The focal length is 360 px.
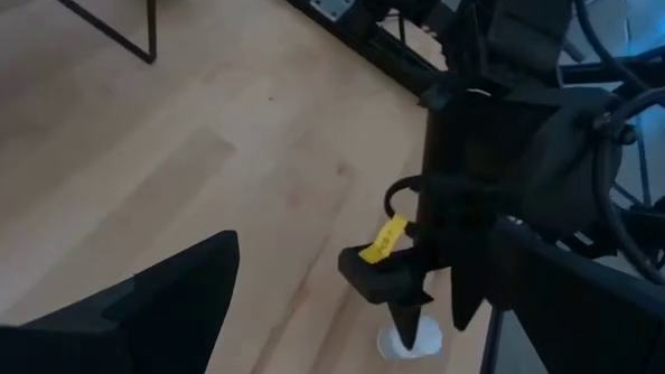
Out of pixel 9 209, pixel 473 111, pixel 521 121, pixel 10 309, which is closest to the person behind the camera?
pixel 521 121

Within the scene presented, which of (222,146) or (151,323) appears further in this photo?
(222,146)

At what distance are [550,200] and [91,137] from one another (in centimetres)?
39.6

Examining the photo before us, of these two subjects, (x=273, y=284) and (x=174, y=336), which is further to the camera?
(x=273, y=284)

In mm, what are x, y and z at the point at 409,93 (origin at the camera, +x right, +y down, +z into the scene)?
(127, -155, 598)

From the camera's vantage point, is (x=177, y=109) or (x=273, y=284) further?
(x=177, y=109)

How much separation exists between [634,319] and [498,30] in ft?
0.713

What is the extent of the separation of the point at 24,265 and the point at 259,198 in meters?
0.206

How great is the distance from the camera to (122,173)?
354 millimetres

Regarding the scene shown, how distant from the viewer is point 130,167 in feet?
1.180

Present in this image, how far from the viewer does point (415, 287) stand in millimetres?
262

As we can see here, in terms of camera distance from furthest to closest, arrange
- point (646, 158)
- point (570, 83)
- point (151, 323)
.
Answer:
point (646, 158) > point (570, 83) > point (151, 323)

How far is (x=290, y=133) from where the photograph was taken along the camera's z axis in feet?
1.510

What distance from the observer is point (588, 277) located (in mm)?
73

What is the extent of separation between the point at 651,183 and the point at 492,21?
3.132 m

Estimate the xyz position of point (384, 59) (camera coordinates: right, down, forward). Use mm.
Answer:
(84, -205, 582)

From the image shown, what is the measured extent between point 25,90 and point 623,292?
1.539 feet

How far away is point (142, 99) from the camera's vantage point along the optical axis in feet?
1.309

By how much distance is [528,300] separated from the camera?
90 millimetres

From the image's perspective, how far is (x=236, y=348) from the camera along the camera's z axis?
32.3cm

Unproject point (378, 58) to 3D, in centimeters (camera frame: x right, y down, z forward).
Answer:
(7.5, -20.7, 58.4)

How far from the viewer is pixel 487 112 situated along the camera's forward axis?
232 millimetres

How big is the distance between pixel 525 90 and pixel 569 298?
18.5 cm
